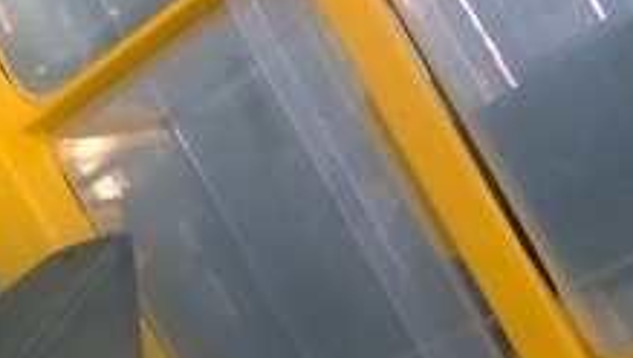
- camera-to-bottom drawer at x=304, y=295 distance: 149 mm
- camera-to-pixel x=354, y=194 distance: 133 mm
- camera-to-pixel x=330, y=264 distance: 146 mm
- camera-to-pixel x=342, y=310 distance: 146 mm
- camera-to-pixel x=432, y=298 distance: 131 mm
